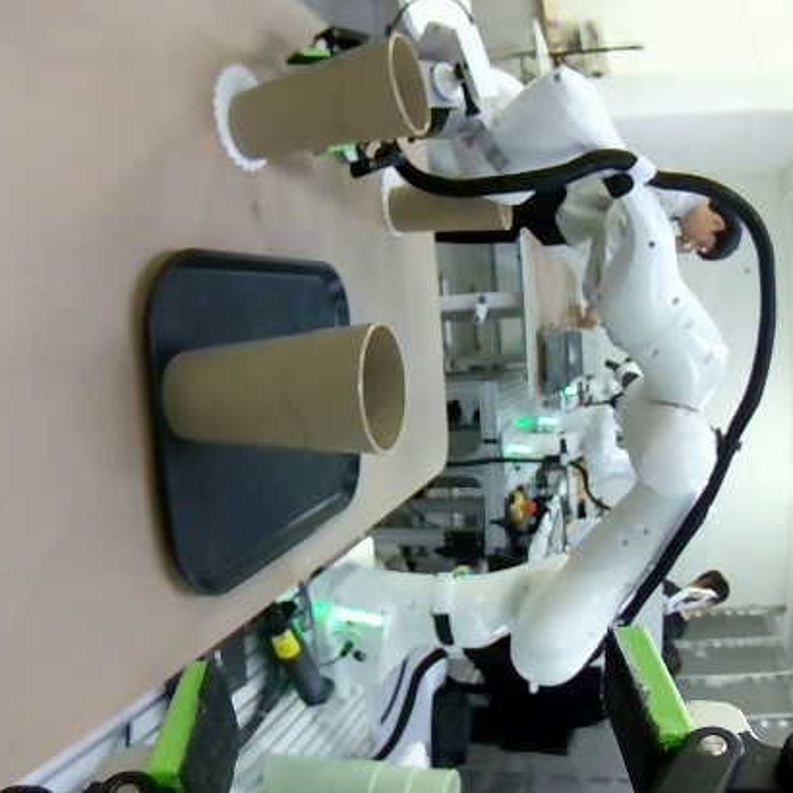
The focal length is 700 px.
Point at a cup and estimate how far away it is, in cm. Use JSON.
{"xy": [323, 389], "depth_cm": 42.2}
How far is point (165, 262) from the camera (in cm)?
49.0
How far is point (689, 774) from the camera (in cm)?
8.6
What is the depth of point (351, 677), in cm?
106.1
